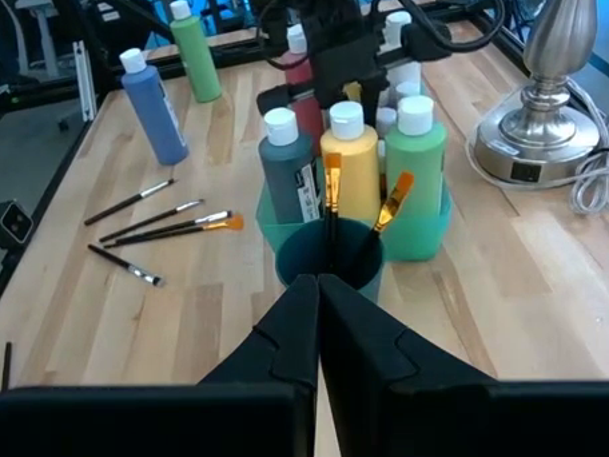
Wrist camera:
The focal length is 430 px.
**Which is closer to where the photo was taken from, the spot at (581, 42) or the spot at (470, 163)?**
the spot at (581, 42)

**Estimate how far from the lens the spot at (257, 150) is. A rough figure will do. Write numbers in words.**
sixty-three centimetres

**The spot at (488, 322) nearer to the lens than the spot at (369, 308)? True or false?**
false

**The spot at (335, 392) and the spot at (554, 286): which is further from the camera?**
the spot at (554, 286)

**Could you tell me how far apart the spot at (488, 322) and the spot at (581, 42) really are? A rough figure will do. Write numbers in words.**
twenty-eight centimetres

